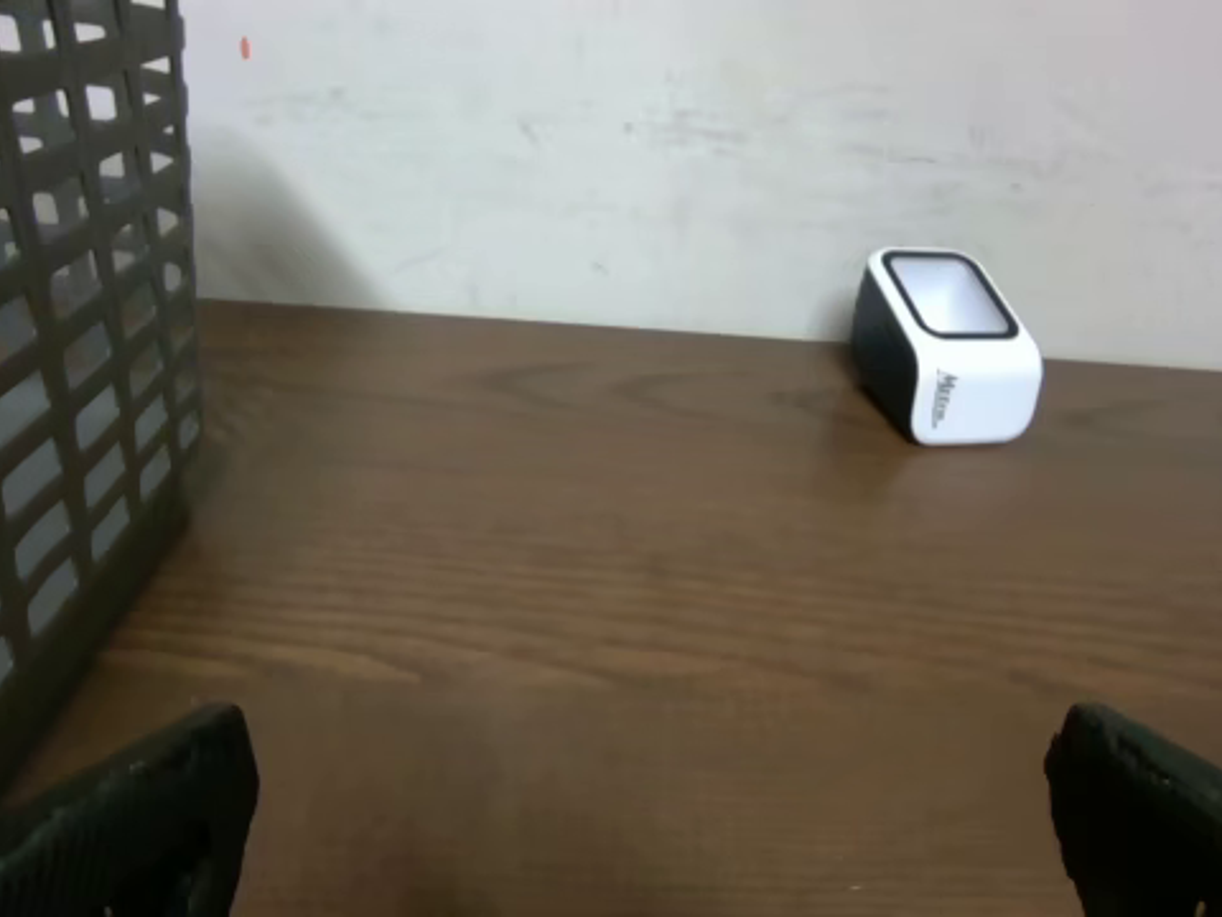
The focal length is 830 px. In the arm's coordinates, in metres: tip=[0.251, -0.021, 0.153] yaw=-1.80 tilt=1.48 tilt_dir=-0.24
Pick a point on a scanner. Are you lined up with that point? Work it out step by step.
Scanner: pixel (948, 347)
Going straight down, the gripper lands: below the picture
Offset right in the picture ≈ 0.188 m
Offset up in the picture ≈ 0.384 m
Picture right, in the arm's axes = (cos(yaw), sin(yaw)) = (cos(-1.80), sin(-1.80)) = (-0.227, -0.974)
Picture up, in the arm's axes = (-sin(yaw), cos(yaw)) = (0.974, -0.227)
Move = offset right · picture right + offset up · picture up = 0.188 · (-0.227, -0.974) + 0.384 · (0.974, -0.227) = (0.331, -0.270) m
Goal = tip + move = (0.251, -0.021) + (0.331, -0.270) = (0.582, -0.291) m
Distance to move = √(0.331² + (-0.270)²) = 0.427 m
Lined up (within 0.02 m)? 0.427 ≥ 0.02, so no
